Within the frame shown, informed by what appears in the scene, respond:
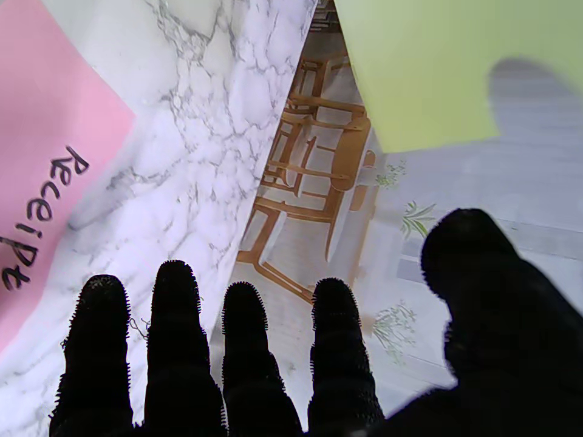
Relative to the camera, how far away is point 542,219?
0.60 metres

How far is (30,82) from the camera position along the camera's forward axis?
123mm

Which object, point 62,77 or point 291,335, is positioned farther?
point 291,335

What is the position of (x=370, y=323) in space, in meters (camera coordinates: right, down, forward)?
(0.136, 0.185, 0.597)

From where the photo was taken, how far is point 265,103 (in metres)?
0.42

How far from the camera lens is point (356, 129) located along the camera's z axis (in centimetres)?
75.8

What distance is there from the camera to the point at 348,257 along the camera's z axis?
2.150ft

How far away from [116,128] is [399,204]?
1.920 ft

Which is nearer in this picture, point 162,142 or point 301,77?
point 162,142

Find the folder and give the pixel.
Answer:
[486, 61]

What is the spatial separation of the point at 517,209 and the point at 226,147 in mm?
540

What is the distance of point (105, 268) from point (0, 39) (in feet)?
0.43

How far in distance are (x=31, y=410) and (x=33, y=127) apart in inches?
6.01

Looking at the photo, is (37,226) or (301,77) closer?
(37,226)

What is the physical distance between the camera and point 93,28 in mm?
146

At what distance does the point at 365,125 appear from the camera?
2.474 feet

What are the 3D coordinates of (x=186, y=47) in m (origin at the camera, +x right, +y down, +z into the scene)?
(-0.072, -0.117, 0.222)

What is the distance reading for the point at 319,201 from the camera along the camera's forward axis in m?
0.72
